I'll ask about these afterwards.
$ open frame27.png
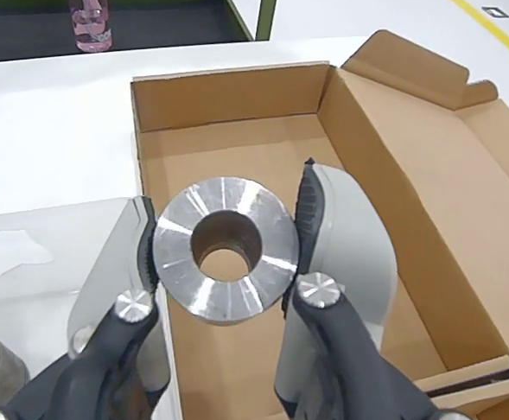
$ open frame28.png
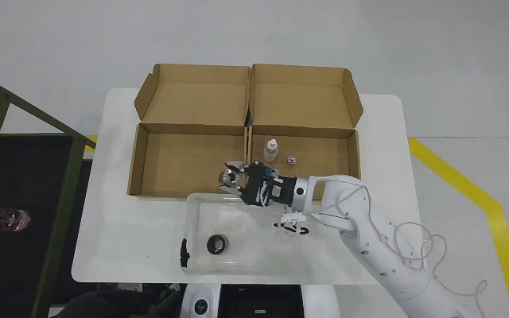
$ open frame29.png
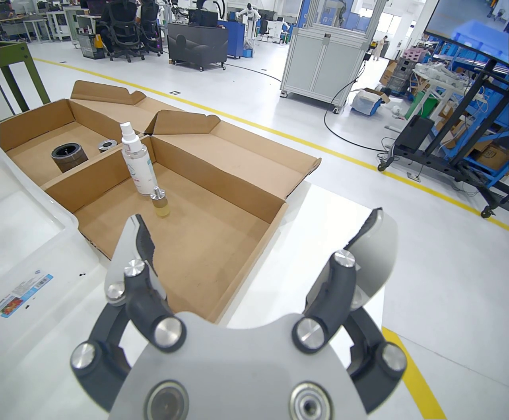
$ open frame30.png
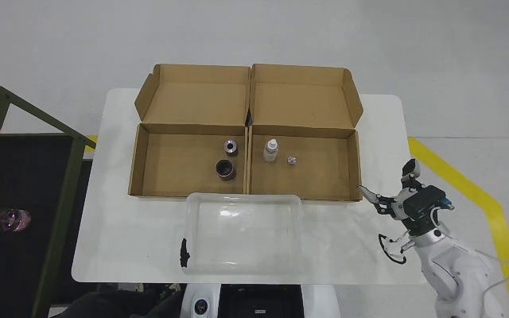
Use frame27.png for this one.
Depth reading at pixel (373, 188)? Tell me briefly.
Looks like 39 centimeters.

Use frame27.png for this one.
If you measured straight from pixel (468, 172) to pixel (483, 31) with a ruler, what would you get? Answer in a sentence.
I get 200 centimeters.

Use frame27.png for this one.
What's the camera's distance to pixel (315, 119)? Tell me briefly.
48 centimeters, roughly.

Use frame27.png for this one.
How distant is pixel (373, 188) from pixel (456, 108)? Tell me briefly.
Somewhere around 23 centimeters.

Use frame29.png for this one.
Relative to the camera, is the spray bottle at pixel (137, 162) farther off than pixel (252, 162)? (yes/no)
no

